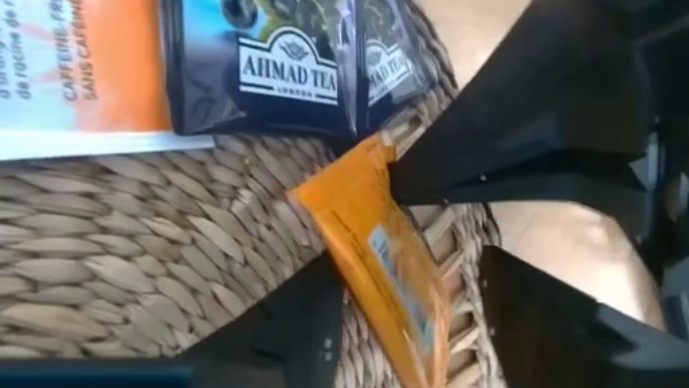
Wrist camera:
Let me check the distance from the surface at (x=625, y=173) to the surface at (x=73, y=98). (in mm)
140 mm.
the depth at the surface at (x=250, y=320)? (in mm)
68 mm.
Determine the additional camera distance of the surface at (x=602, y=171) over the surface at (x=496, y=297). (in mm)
37 mm.
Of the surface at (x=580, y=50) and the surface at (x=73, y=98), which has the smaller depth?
The surface at (x=73, y=98).
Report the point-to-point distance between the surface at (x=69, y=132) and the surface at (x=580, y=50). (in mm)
119 mm.
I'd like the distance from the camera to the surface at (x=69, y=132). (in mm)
74 mm.
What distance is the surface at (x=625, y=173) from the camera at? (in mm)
127 mm.
